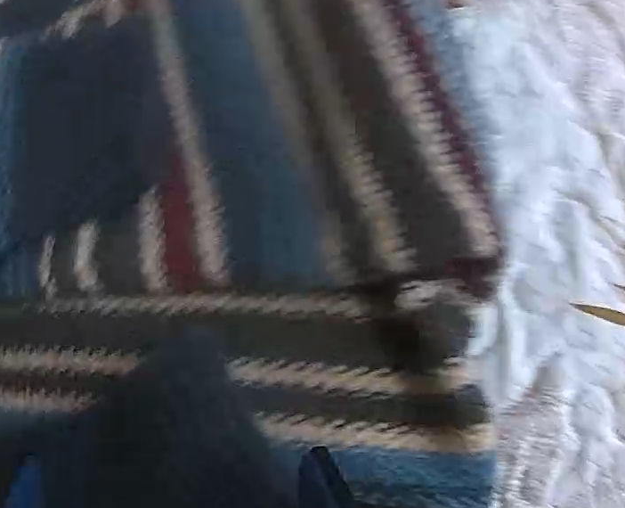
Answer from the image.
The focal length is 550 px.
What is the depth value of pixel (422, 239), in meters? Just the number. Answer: 0.167
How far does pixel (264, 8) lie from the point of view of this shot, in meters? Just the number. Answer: 0.204
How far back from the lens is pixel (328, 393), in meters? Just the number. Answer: 0.175
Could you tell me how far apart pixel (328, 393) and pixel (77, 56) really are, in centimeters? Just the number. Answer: 18.6
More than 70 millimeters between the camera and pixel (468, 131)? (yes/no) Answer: Yes
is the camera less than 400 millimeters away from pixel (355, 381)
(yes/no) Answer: Yes
